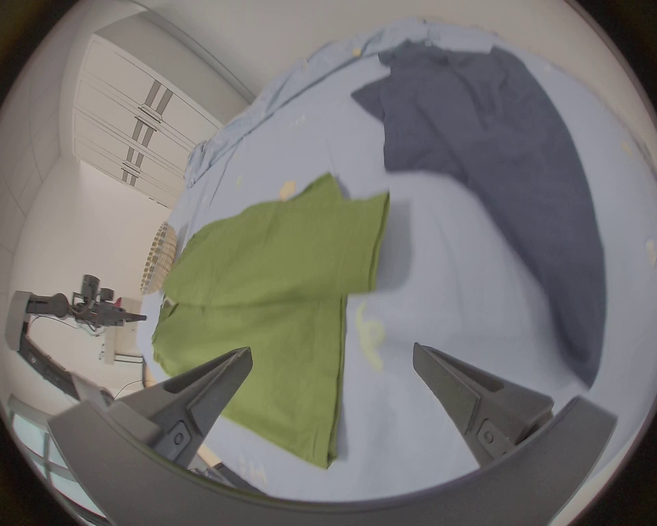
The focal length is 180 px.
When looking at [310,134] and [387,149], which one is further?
[310,134]

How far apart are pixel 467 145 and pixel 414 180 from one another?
0.215ft

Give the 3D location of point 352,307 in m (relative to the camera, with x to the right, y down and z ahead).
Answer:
(0.022, 0.039, 0.152)

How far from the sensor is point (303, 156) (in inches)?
10.82

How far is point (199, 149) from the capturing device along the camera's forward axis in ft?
2.811

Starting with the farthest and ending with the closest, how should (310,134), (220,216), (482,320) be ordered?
1. (220,216)
2. (310,134)
3. (482,320)

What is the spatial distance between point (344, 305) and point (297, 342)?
0.059 m

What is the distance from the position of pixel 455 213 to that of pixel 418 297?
0.264 feet

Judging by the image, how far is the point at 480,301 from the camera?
0.338ft

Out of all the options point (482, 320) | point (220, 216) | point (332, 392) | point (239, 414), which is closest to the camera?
point (482, 320)

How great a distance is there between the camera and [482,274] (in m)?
0.107

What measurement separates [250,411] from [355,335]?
151 mm

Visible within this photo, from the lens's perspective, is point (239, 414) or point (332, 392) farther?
point (239, 414)

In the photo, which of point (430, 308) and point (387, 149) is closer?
point (430, 308)

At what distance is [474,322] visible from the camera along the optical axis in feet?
0.331

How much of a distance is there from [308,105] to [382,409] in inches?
23.14

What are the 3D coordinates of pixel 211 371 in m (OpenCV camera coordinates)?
(-0.048, 0.045, 0.058)

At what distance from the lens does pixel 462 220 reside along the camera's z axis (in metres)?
0.125

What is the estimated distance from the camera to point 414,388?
0.349ft

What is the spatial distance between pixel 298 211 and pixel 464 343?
20.5 centimetres

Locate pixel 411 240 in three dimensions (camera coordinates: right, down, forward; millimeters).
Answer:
(73, -20, 144)

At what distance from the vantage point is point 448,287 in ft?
0.387

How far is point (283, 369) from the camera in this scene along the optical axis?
0.512 ft
